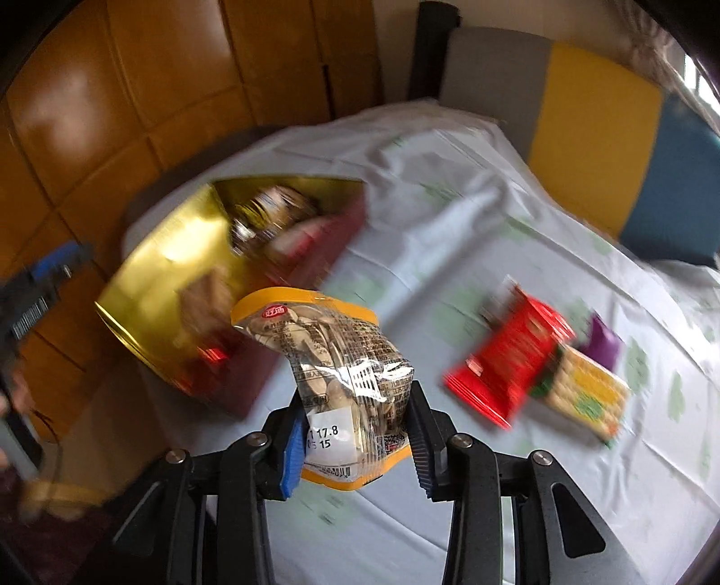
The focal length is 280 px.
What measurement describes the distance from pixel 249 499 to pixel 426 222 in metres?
0.306

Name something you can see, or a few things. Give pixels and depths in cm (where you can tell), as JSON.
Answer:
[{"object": "red packet", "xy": [508, 360], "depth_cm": 18.5}, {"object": "purple packet", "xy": [603, 344]}, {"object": "gold box", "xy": [149, 288], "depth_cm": 30.9}, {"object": "cracker pack", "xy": [585, 391], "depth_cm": 15.7}]

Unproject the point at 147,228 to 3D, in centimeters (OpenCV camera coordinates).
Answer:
(-42.4, -17.4, 42.1)

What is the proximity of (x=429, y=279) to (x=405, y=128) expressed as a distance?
0.469 metres

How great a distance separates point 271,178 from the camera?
0.331 meters

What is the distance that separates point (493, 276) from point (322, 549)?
0.908 ft

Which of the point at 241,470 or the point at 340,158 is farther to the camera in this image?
the point at 340,158

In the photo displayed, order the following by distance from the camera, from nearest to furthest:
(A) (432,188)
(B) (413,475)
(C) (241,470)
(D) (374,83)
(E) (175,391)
(C) (241,470), (B) (413,475), (E) (175,391), (A) (432,188), (D) (374,83)

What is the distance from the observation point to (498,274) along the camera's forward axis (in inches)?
9.92

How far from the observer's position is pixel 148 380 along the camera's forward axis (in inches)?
9.58

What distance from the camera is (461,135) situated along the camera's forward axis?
440mm

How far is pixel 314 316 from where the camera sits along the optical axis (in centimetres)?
10.6

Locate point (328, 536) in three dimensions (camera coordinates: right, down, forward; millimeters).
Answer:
(-20, 149, 142)

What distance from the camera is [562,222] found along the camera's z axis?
29.4 centimetres

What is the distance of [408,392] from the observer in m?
0.105

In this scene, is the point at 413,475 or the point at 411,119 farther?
the point at 411,119

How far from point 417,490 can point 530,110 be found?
37.91 inches

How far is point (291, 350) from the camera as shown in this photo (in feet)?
0.315
